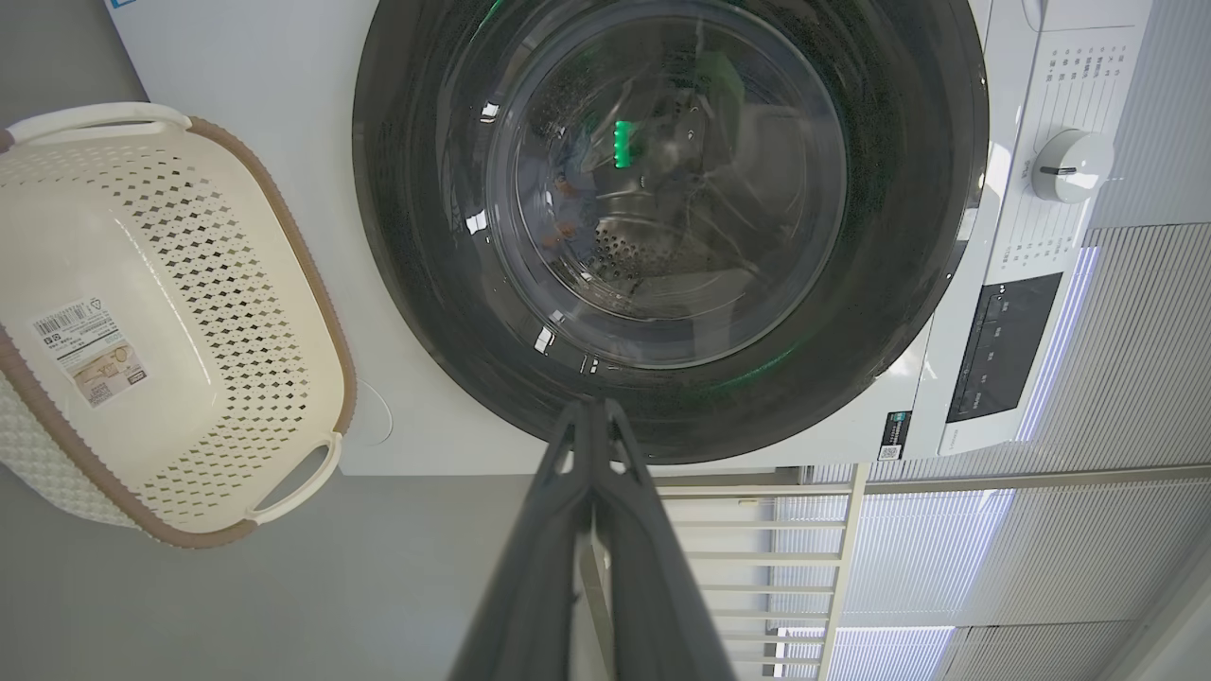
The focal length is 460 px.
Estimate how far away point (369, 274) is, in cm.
43.2
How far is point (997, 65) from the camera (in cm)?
30.3
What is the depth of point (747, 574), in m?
1.70
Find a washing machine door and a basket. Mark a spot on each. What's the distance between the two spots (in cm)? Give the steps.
Washing machine door: pixel (663, 189), depth ≈ 40.8 cm
Basket: pixel (218, 285), depth ≈ 41.6 cm
Gap in the image plane ≈ 41.9 cm
Depth gap = 41.6 - 40.8 = 0.8 cm
Straight-line distance = √(gap in the image plane² + depth gap²) = √(41.9² + 0.8²) = 41.9 cm
